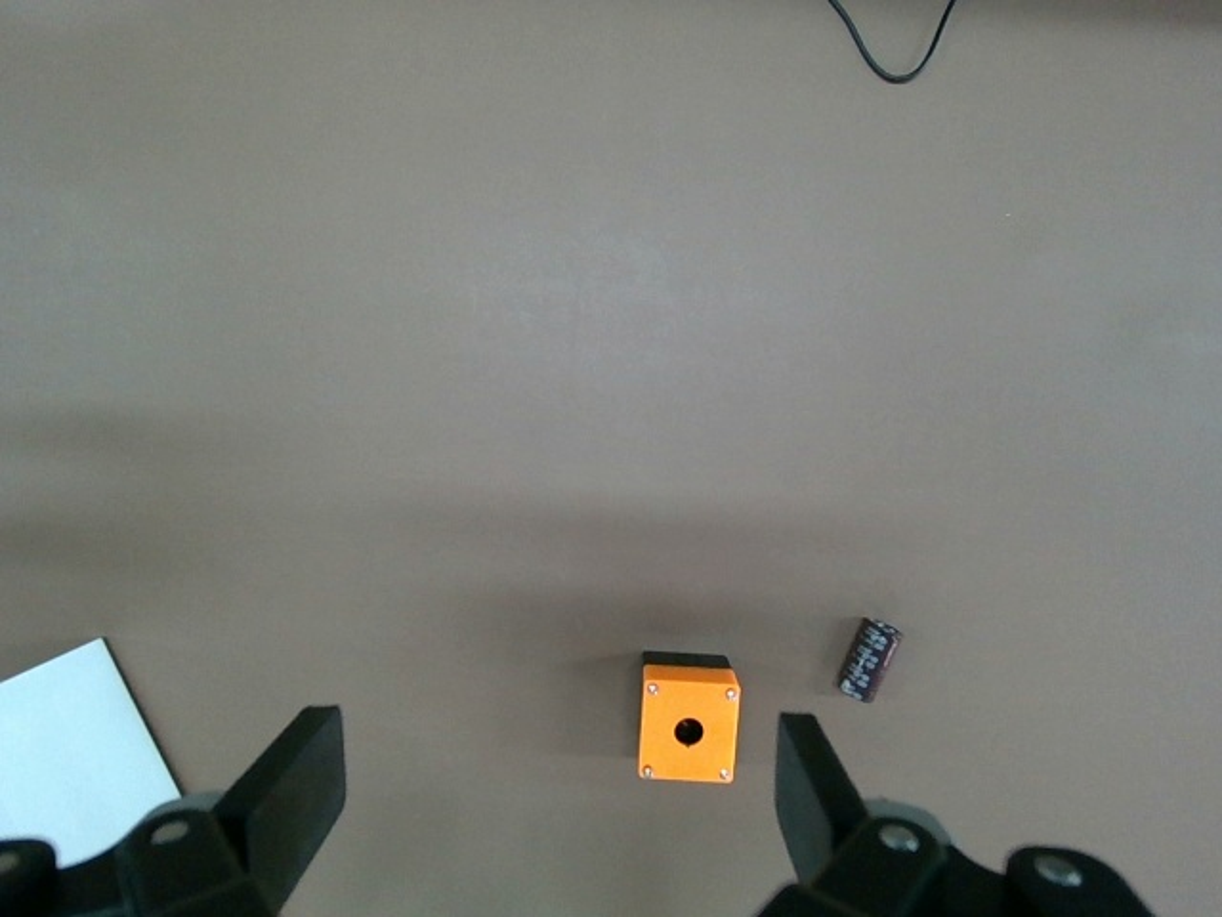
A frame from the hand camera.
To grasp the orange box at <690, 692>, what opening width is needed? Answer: 7.2 cm
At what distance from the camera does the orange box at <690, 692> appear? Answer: 55.6 cm
